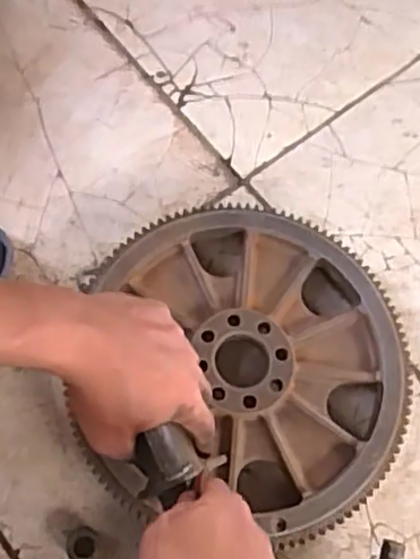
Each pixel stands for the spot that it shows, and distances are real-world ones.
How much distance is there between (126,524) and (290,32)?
1.962 feet

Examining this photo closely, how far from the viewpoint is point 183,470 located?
43.0 centimetres

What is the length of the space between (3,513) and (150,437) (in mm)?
280

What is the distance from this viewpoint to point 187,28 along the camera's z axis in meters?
0.848

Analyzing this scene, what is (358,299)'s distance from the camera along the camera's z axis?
0.708m

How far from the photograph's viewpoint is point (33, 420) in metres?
0.671

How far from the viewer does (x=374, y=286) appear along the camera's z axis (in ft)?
2.299

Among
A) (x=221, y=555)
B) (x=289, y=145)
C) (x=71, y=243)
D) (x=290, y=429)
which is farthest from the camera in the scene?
(x=289, y=145)

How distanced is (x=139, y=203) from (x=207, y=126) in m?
0.126

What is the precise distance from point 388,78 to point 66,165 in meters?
0.401

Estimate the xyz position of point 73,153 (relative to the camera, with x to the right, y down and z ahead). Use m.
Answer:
(-0.154, -0.142, 0.776)

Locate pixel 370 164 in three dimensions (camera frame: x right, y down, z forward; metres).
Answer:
(0.184, -0.132, 0.797)

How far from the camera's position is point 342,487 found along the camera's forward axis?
632 millimetres

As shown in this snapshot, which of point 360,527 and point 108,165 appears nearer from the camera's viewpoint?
point 360,527

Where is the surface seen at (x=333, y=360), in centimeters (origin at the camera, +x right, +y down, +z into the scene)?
(11.8, 7.7, 67.6)

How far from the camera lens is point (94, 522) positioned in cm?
64.1

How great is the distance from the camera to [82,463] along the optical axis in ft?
2.162

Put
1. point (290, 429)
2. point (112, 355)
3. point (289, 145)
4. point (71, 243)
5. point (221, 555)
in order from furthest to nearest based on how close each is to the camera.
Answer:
point (289, 145) > point (71, 243) > point (290, 429) > point (112, 355) > point (221, 555)

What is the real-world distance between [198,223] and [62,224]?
6.03 inches

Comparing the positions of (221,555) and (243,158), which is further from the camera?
(243,158)

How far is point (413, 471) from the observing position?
0.688m

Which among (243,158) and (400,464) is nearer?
(400,464)

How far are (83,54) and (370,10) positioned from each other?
36.9 cm
